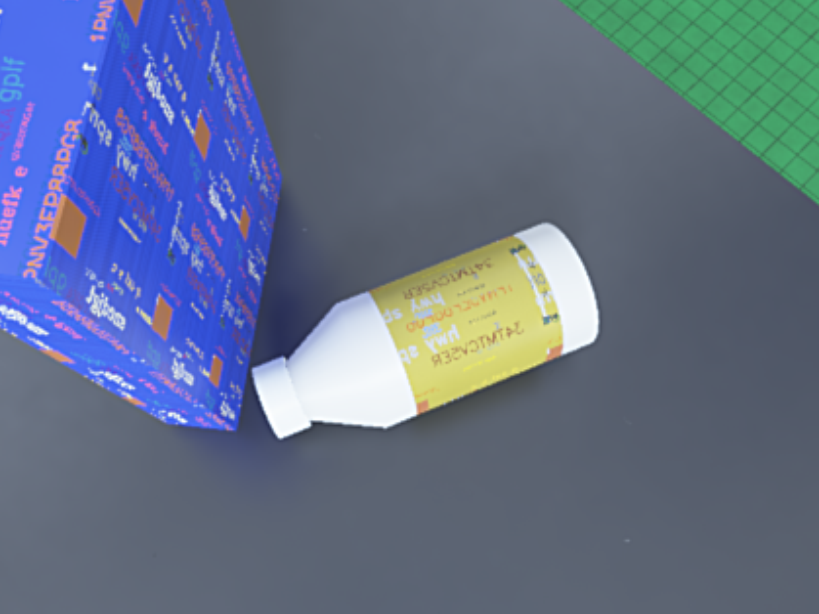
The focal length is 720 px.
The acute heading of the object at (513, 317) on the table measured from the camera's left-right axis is 23°.
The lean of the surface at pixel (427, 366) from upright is 53°.
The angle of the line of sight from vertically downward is 20°.
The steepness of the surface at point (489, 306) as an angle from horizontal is 9°.
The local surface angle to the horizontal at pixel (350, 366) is 30°.
